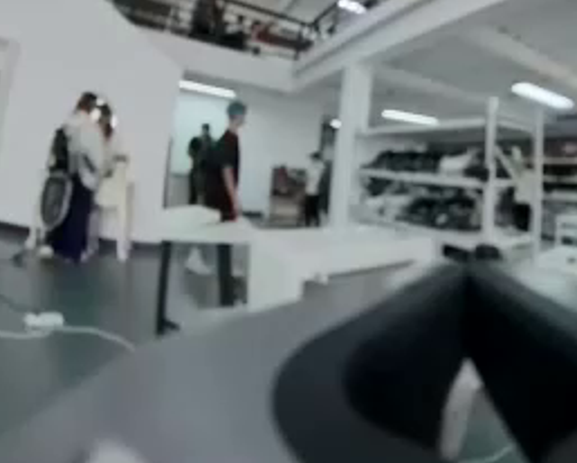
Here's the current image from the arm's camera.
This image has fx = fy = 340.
Looking at the surface at (x=454, y=174) and the surface at (x=313, y=32), the camera sits closer to the surface at (x=454, y=174).
Seen from the camera, the surface at (x=169, y=232) lies at a depth of 2.1 meters.
The straight-line distance between the surface at (x=313, y=32) and the surface at (x=169, y=232) is 5.3 meters.
In this image, the depth of the surface at (x=551, y=12) is roughly 1.7 meters.
From the surface at (x=551, y=12) to the surface at (x=337, y=171) it is 2.7 meters.
